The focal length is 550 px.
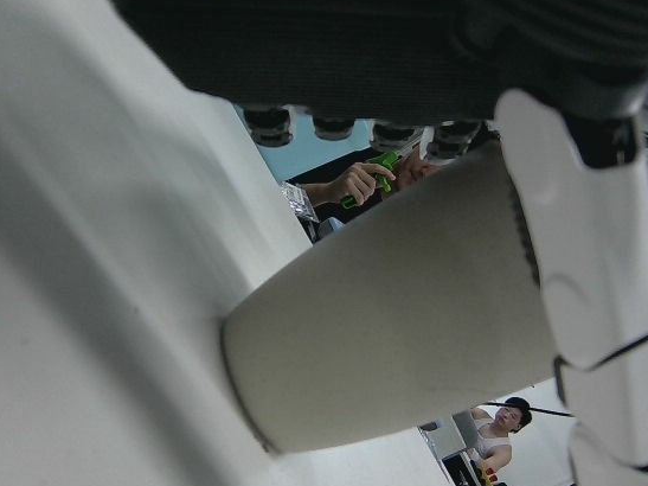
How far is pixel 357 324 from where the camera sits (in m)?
0.13

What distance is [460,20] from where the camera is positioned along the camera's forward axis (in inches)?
2.96

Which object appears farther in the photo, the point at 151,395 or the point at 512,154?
the point at 151,395

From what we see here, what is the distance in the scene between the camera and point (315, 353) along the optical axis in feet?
0.46

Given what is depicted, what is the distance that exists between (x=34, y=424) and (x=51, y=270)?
3.4 cm

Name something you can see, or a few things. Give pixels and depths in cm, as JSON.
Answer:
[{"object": "cup", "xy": [393, 328], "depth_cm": 12.8}]

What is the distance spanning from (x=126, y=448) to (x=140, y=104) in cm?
14.7

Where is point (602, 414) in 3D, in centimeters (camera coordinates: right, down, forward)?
(4.5, 2.7, 8.6)

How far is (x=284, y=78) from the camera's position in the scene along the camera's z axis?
86mm

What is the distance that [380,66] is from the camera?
0.272 feet

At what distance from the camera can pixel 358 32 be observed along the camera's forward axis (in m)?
0.08

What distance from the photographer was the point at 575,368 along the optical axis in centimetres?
8.5

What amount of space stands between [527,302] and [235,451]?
0.09 metres

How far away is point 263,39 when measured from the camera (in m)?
0.08

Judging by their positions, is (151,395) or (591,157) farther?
(151,395)

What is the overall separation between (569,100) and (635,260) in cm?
2.4

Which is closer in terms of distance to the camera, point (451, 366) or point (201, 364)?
point (451, 366)

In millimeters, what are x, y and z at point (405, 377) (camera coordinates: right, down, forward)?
(20, 33, 132)
